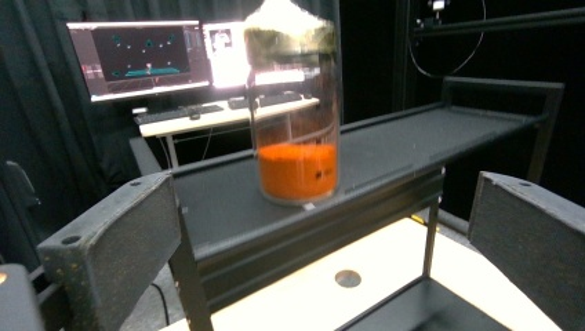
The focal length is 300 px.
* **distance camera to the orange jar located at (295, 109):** 201 mm
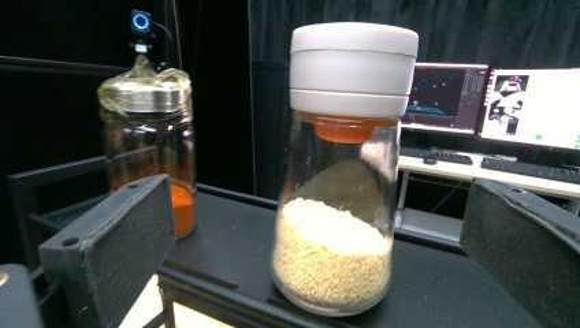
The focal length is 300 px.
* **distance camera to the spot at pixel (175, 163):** 201 mm
